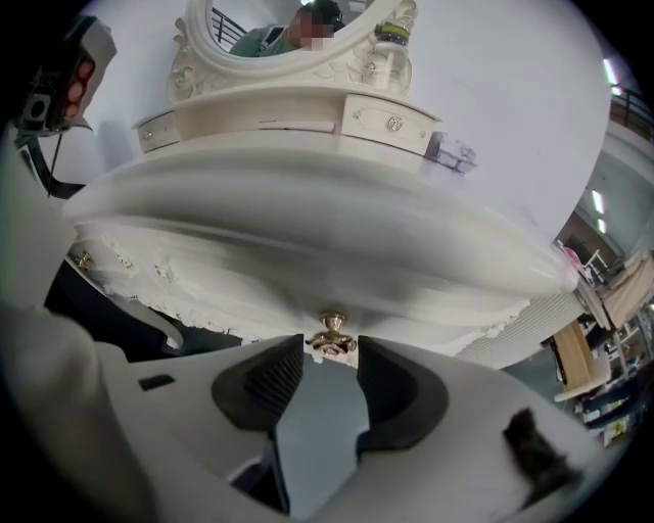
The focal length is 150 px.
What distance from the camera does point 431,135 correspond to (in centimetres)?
22.1

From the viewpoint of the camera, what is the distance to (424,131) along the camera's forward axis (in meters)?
0.214

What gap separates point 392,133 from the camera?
0.722 feet

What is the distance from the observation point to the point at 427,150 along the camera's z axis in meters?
0.243

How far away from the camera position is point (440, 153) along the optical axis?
0.729 feet

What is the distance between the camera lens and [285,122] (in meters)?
0.268

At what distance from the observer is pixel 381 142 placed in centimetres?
23.6

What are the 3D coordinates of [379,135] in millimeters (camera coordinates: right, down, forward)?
(92, -230, 227)

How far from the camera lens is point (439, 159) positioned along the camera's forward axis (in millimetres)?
234

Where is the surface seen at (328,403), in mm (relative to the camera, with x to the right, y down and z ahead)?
(-2, 564, 483)

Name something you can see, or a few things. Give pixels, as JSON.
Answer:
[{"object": "drawer", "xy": [268, 312]}]
